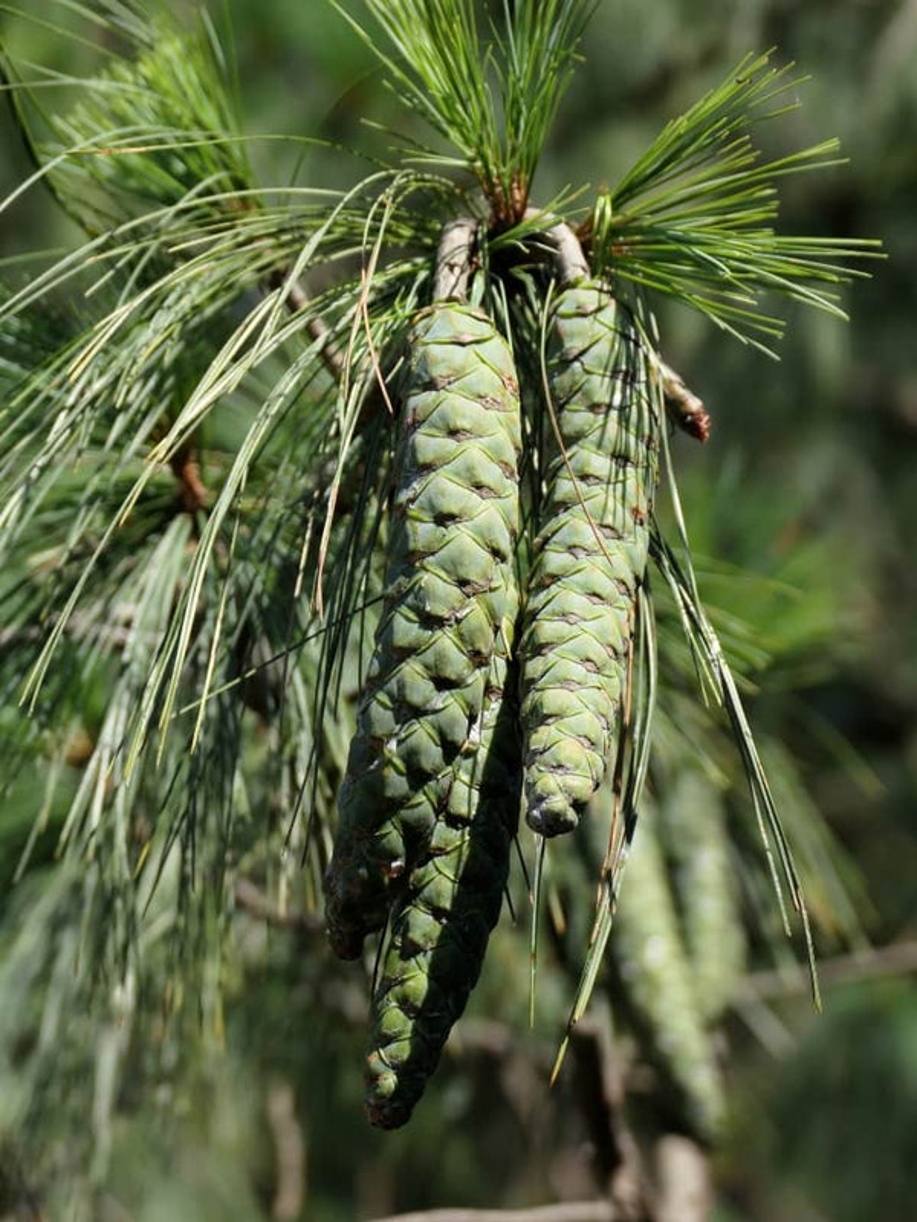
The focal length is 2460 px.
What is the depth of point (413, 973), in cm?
71.0
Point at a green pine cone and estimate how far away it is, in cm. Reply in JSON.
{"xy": [431, 610], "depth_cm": 71.5}
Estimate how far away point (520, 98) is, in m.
0.830
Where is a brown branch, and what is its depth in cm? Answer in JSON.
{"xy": [683, 405], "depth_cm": 80.3}
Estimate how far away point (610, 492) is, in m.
0.754
